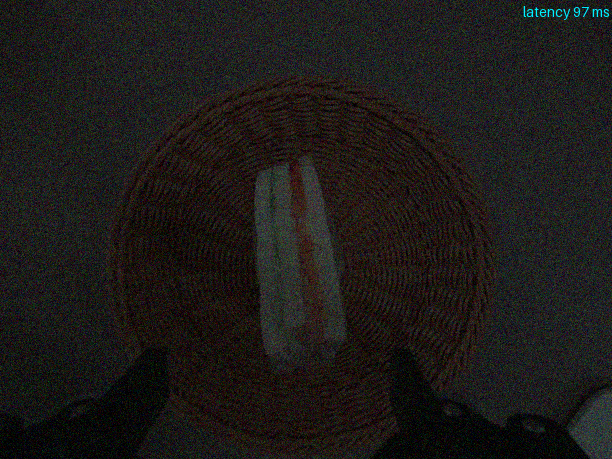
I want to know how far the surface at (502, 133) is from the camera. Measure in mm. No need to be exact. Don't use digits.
Three hundred twenty-four millimetres
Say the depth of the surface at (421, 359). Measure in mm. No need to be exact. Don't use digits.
Three hundred six millimetres
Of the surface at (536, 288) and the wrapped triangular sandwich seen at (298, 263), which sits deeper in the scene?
The surface at (536, 288)
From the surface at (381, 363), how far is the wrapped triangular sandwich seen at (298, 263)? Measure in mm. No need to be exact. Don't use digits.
One hundred fifty-six millimetres
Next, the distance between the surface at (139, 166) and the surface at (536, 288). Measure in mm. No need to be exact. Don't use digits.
Three hundred fifty-two millimetres
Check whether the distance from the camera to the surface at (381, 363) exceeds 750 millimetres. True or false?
False
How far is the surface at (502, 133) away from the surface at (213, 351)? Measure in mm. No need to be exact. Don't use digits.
Three hundred sixteen millimetres
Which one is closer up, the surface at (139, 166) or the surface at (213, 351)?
The surface at (139, 166)
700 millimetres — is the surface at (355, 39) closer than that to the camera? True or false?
True
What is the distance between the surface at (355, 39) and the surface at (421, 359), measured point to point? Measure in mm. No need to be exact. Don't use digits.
Two hundred seventy-one millimetres
